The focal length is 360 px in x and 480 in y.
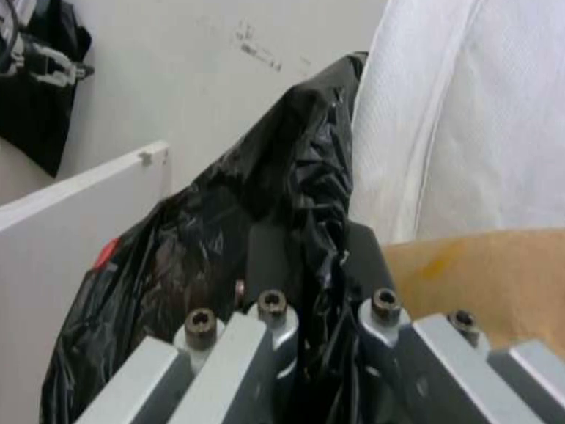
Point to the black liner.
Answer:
(215, 249)

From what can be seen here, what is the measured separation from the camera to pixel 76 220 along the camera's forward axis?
527mm

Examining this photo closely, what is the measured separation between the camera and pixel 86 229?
22.50 inches

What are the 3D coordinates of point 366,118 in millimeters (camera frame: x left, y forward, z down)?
(-30, 128, -25)

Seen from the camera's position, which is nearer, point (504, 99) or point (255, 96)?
point (504, 99)

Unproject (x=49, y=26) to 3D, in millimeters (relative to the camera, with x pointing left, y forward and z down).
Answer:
(554, 829, -331)

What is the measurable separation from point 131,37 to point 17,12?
0.382 metres

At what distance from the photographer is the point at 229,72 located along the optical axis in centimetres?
89.8

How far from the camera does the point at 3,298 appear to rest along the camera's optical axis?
1.317 feet

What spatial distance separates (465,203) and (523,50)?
6.2cm

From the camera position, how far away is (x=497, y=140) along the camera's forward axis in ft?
0.568

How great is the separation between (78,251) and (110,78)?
46.3 cm

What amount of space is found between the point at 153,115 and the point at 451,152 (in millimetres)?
863

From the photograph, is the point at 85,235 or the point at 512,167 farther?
the point at 85,235

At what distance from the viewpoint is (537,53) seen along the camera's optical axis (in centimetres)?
17.5

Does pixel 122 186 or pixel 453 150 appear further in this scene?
pixel 122 186

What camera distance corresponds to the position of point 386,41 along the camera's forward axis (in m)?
0.127

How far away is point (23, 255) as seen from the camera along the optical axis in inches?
16.41
